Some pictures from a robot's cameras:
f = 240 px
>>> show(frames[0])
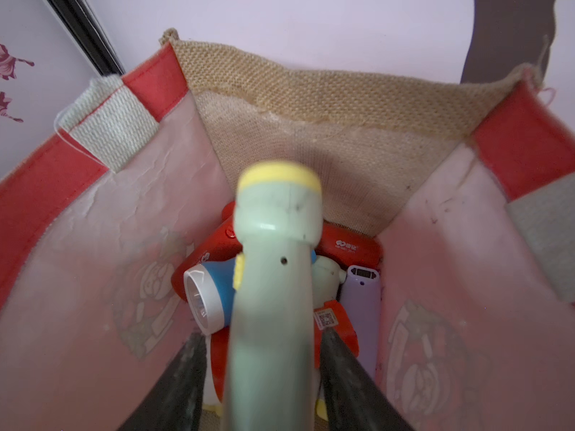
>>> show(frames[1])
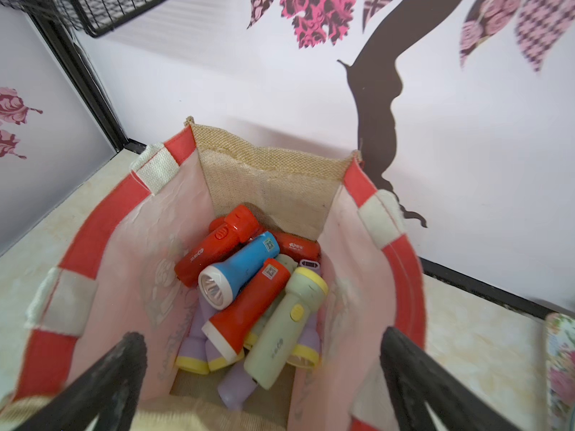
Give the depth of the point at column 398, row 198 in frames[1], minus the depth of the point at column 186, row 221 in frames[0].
7.7 inches
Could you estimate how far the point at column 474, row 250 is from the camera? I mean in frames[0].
5.4 inches
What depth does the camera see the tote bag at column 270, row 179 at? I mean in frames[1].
10.4 inches
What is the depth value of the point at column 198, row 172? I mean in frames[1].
11.1 inches
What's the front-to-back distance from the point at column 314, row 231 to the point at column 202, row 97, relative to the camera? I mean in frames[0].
1.6 inches
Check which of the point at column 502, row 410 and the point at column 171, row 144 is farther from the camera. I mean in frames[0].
the point at column 171, row 144
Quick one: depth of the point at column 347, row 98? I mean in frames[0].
5.0 inches
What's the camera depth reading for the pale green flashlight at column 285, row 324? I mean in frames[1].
10.4 inches
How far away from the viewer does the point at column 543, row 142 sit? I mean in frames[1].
11.6 inches
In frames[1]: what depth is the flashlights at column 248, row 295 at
11.2 inches
